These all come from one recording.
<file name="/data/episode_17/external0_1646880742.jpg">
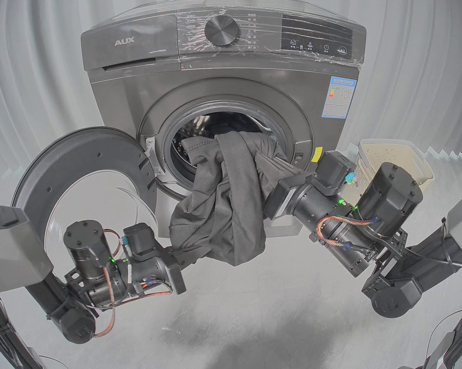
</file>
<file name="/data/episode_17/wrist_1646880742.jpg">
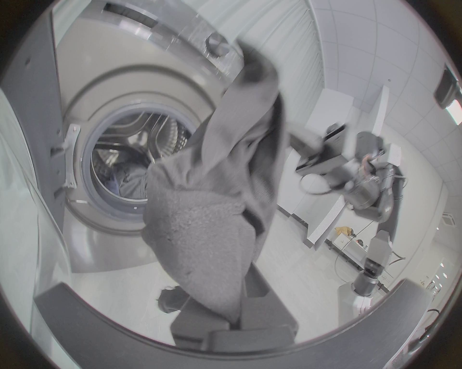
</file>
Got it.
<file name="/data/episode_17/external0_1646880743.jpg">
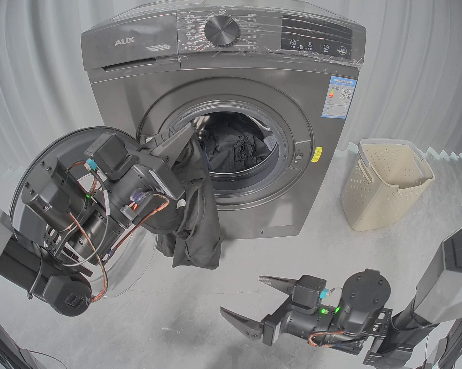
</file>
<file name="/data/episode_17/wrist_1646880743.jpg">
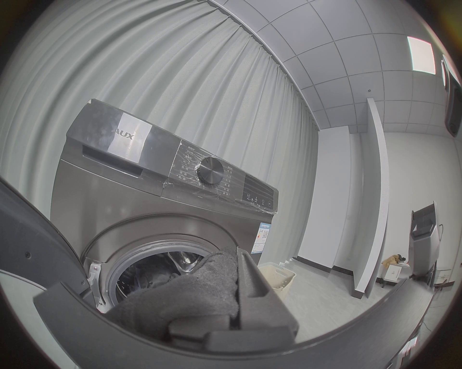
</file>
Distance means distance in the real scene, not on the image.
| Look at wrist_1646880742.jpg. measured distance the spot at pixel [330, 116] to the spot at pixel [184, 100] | 294.5 cm. |
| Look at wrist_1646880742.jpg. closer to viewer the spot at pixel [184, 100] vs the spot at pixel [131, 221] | The spot at pixel [184, 100]. |
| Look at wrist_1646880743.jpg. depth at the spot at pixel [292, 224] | 170.5 cm. |
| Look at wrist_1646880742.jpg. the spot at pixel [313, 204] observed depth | 219.3 cm. |
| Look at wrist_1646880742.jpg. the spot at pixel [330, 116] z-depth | 188.8 cm. |
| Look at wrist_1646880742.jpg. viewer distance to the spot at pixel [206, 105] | 27.4 cm. |
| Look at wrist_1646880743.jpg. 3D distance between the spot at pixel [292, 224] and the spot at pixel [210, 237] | 179.2 cm. |
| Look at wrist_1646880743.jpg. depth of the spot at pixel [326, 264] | 160.9 cm. |
